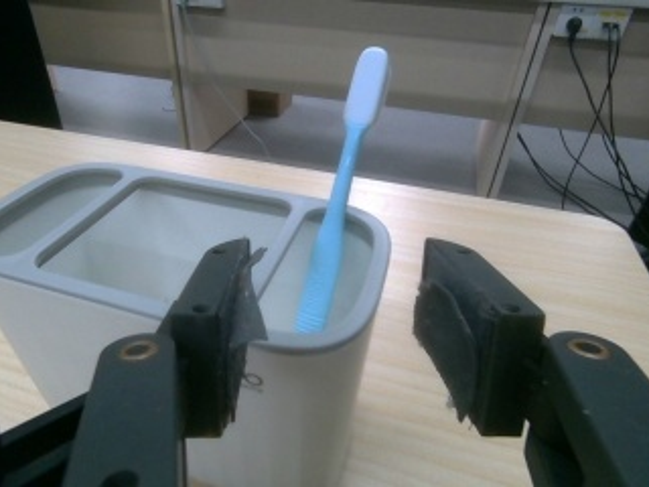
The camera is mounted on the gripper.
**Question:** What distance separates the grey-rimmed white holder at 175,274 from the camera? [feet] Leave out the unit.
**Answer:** 0.7

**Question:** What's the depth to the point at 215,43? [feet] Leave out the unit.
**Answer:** 4.9

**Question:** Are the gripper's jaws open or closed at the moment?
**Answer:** They are open.

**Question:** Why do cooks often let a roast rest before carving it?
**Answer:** Resting helps the meat hold on to its juices when it is cut.

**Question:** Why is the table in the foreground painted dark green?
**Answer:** The table isn't dark green; it has a light wood-coloured surface.

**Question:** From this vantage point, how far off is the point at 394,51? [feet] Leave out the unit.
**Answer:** 4.4

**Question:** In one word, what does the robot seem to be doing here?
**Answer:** Grasping

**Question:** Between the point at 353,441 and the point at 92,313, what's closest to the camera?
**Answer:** point at 92,313

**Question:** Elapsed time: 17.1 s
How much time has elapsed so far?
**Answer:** 17.1 seconds have elapsed.

